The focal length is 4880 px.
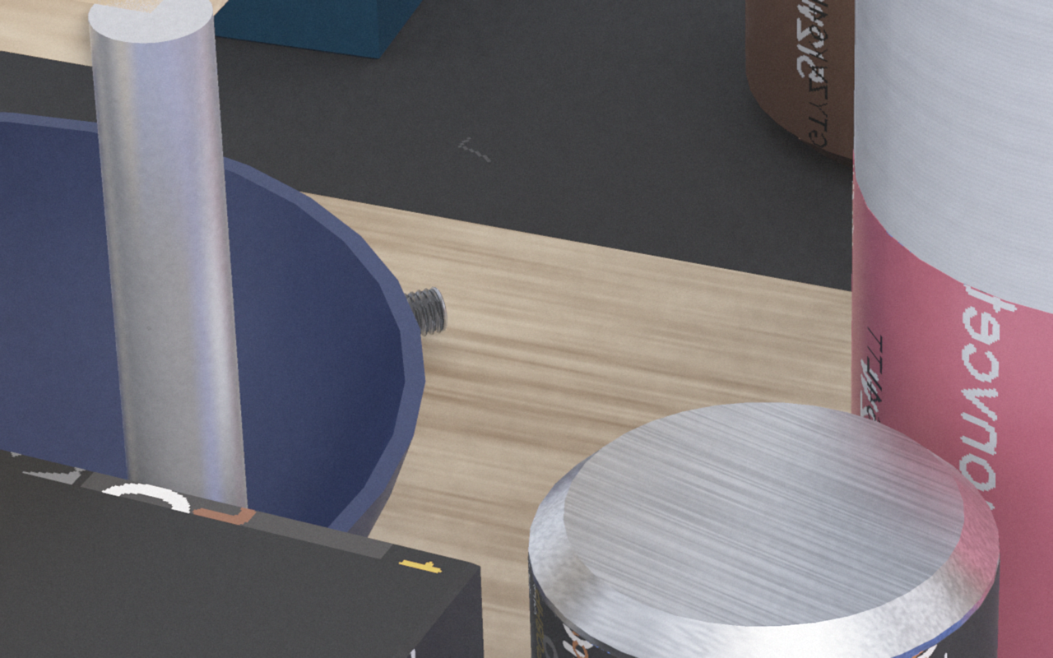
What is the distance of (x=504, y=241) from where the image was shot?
0.845m

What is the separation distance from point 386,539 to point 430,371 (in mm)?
49

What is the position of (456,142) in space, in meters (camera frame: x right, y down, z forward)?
(-0.013, -0.034, 0.890)

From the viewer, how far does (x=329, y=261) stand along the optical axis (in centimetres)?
75.1

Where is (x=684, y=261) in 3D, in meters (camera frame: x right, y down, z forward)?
(0.027, -0.011, 0.837)

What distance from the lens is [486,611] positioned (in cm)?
75.1

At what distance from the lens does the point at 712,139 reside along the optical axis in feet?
2.914

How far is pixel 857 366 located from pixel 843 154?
28.3 centimetres

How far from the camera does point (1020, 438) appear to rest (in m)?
0.562

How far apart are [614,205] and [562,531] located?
0.326 meters

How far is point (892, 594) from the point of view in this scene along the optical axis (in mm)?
533

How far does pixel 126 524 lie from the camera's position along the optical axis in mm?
511

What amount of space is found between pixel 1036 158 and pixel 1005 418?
0.035m

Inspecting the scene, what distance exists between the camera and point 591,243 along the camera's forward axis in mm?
858

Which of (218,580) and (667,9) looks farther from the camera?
(667,9)

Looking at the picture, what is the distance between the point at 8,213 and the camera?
78.6 cm

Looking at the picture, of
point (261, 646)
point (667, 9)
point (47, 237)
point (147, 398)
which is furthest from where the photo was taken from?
point (667, 9)

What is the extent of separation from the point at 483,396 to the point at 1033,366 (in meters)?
0.255

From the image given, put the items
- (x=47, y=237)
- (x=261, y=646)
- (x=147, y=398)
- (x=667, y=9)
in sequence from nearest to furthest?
(x=261, y=646), (x=147, y=398), (x=47, y=237), (x=667, y=9)

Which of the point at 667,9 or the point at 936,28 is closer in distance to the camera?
the point at 936,28

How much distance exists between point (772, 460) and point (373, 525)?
0.496 feet

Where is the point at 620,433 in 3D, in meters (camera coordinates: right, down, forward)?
(0.015, 0.017, 0.792)
